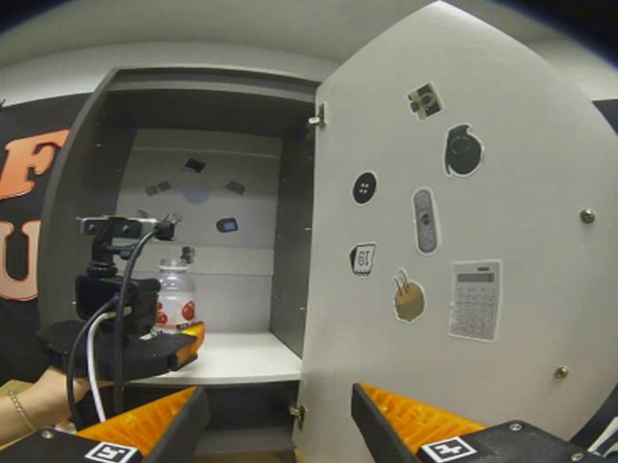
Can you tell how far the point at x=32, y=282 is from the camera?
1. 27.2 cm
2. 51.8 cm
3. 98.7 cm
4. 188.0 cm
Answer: 1
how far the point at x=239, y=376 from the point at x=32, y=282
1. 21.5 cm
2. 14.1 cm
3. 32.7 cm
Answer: 3
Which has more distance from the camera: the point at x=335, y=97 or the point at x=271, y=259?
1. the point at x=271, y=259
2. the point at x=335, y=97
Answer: 1
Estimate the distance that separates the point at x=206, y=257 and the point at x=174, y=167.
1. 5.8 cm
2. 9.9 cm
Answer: 2
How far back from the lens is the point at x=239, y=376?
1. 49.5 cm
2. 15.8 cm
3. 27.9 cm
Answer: 2
